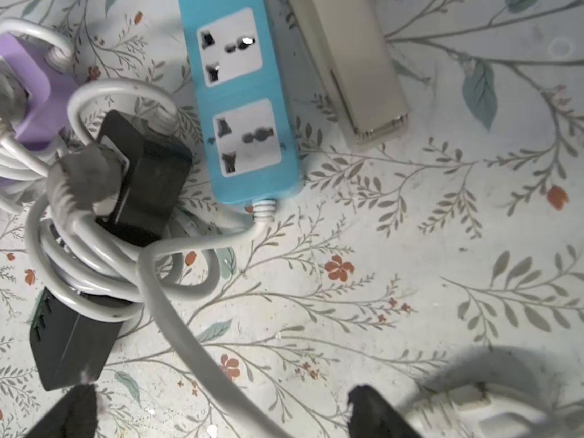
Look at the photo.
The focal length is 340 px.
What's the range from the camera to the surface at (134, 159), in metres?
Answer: Approximately 0.158 m.
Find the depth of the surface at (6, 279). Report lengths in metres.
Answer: Estimated at 0.236 m.
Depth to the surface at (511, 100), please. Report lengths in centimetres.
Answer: Somewhere near 19.9 cm.
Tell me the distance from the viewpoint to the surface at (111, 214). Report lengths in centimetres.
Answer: The surface at (111, 214) sits about 15.7 cm away.
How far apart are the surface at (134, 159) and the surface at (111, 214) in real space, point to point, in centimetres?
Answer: It comes to 2.8 cm.
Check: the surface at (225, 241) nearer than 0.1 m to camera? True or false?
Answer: false
